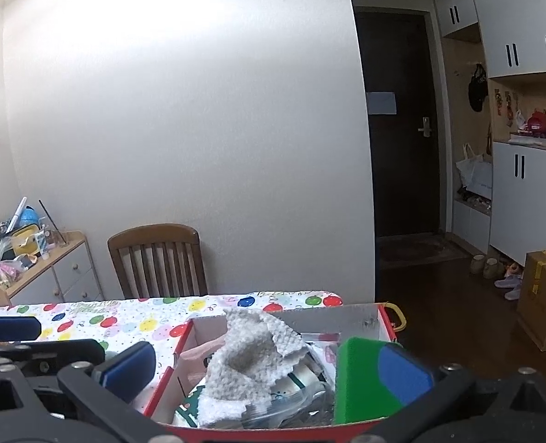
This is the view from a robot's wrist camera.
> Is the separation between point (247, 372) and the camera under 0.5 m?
Yes.
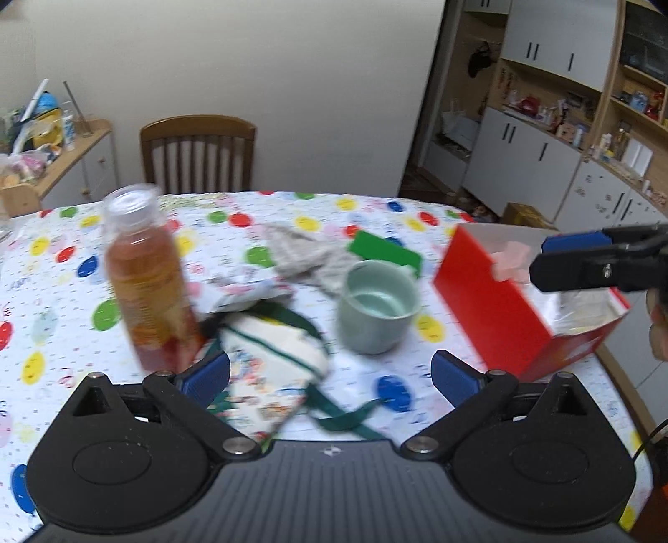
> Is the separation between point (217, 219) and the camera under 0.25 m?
No.
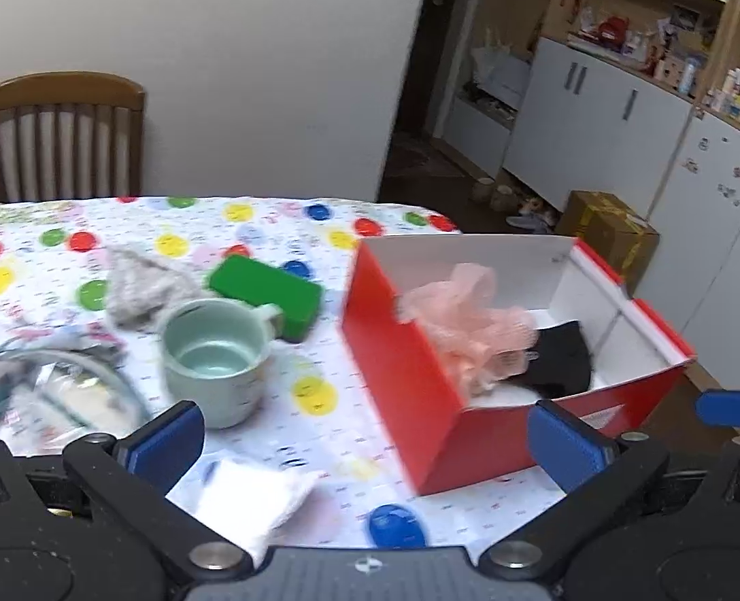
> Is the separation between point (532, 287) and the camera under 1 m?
Yes.
